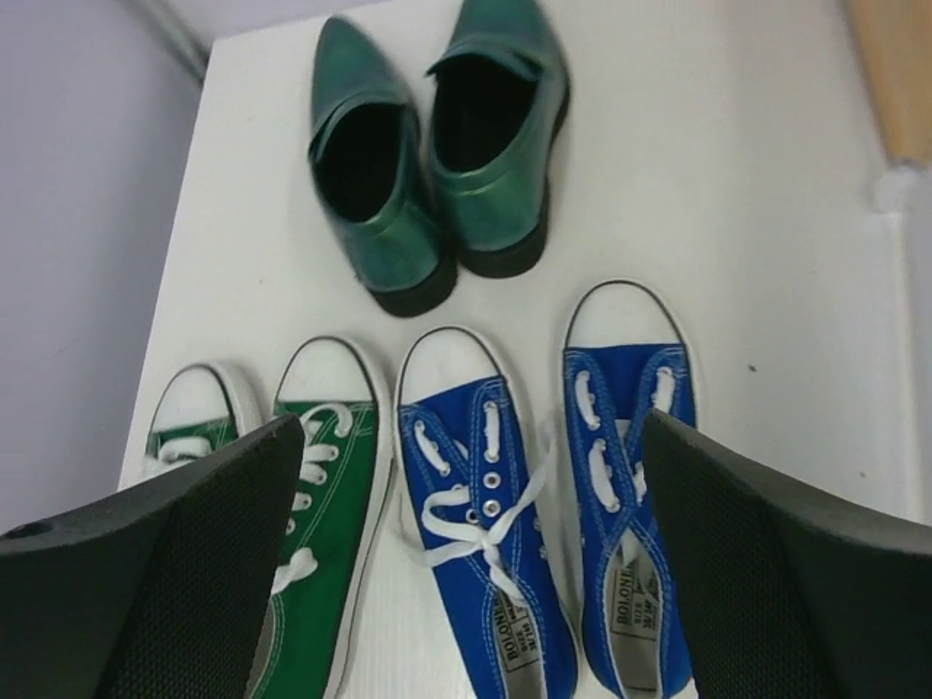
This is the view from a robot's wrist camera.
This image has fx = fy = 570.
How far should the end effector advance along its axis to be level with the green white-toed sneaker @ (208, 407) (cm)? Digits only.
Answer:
15.3
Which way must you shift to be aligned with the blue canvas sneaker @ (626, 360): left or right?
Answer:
right
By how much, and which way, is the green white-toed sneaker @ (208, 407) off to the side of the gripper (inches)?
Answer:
left by 7.6
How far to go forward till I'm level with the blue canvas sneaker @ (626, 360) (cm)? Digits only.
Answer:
13.8
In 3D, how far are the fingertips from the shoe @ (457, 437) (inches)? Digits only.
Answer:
8.4
